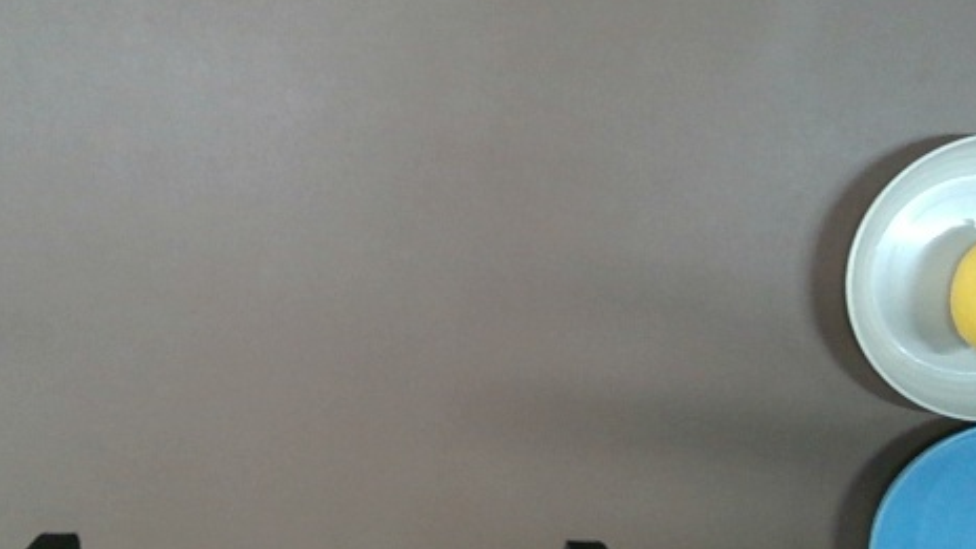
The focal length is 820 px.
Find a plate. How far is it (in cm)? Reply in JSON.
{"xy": [968, 188], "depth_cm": 55.8}
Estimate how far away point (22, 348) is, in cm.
62.5
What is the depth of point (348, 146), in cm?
59.3
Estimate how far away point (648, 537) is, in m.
0.61
